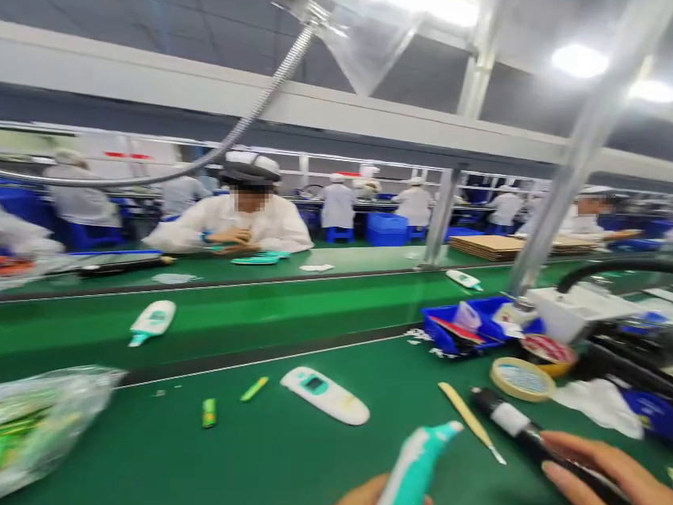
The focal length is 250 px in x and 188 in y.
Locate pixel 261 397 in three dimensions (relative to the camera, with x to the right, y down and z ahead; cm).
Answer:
(-9.6, 25.4, 33.0)

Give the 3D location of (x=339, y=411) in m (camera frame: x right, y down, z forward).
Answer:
(0.005, 0.267, 0.301)

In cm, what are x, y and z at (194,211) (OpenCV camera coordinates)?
(-50.4, -19.4, 100.2)

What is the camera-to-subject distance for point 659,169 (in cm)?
43.0

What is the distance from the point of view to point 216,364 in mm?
407

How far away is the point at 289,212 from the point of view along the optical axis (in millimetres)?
1080

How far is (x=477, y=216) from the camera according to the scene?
182.97 inches

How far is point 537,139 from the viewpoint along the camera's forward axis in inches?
15.15

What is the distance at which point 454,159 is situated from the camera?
2.083 feet

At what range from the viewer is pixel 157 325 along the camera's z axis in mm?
498

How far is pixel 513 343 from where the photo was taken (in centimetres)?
42.4

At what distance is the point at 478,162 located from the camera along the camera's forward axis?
0.650m

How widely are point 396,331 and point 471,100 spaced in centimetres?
78.0
